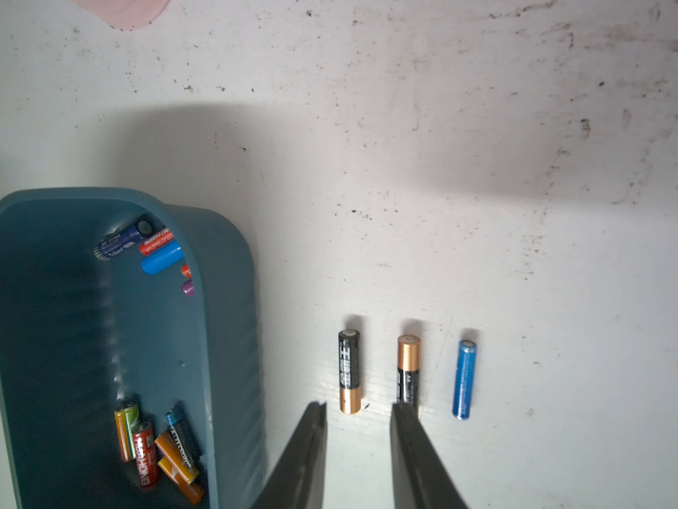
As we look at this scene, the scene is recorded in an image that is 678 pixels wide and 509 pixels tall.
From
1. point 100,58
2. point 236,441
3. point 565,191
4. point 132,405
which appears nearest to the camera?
point 565,191

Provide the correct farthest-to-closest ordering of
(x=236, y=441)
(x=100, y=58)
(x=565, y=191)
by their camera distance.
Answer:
(x=100, y=58)
(x=236, y=441)
(x=565, y=191)

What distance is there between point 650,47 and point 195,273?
241 millimetres

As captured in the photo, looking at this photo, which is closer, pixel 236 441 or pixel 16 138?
pixel 236 441

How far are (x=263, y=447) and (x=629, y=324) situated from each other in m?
0.247

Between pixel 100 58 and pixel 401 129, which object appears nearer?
pixel 401 129

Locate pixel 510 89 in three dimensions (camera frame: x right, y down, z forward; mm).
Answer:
(92, -82, 154)

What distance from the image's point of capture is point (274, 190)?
199mm

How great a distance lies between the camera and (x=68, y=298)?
9.09 inches

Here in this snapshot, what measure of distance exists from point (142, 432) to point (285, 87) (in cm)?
26.9

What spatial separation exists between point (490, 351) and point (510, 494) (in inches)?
3.42

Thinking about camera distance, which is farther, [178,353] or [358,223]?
[178,353]

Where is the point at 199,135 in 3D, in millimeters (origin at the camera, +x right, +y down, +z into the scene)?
(-97, -77, 210)

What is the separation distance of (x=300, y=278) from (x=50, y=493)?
233 millimetres

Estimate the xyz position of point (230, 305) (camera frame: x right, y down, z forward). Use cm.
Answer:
(-6.3, 2.7, 17.5)

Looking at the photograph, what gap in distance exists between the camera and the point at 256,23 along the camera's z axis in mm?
188

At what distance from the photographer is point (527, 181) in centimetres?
15.7

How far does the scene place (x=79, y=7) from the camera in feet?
0.740

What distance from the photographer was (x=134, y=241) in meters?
0.223

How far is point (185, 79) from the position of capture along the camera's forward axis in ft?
0.681

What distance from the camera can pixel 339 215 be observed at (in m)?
0.189

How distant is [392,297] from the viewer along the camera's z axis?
0.609 ft

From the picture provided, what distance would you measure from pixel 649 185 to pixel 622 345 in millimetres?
79
